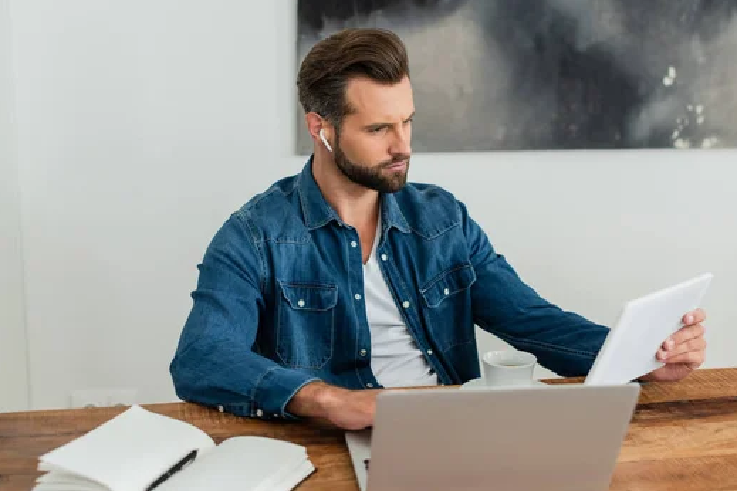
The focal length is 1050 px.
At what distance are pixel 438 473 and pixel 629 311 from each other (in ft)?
1.16

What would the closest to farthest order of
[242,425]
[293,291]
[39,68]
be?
[242,425] < [293,291] < [39,68]

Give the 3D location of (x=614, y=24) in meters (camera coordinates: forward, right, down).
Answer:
(2.74, 0.64, -0.57)

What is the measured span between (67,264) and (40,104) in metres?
0.40

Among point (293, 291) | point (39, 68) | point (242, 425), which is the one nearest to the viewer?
point (242, 425)

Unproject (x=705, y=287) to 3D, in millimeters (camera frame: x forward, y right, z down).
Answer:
(1661, 528, 66)

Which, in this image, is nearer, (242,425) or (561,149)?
(242,425)

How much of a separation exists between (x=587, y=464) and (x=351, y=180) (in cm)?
86

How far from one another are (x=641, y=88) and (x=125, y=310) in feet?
4.80

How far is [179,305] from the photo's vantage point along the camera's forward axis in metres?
2.72

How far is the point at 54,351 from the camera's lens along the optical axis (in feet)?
8.83

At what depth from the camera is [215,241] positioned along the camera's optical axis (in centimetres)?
191

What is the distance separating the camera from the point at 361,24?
8.52 ft

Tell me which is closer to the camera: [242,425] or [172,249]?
[242,425]

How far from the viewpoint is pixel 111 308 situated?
8.84 feet

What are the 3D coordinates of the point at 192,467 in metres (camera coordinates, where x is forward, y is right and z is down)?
(1.36, -0.23, 0.29)

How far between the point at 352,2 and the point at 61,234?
92 cm

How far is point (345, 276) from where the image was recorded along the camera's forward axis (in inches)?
78.5

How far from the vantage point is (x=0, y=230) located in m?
2.54

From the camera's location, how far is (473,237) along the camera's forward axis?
2.14m

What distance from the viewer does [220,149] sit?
104 inches

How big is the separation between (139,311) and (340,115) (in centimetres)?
98
